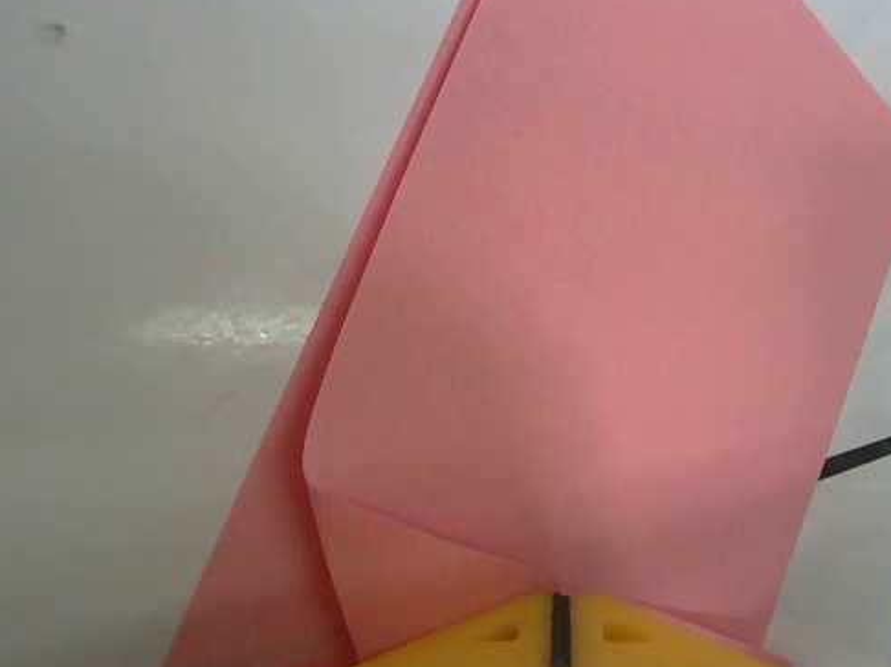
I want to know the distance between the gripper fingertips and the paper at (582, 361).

approx. 3.5 centimeters

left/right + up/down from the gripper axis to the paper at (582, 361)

right 0.3 centimeters and up 3.1 centimeters

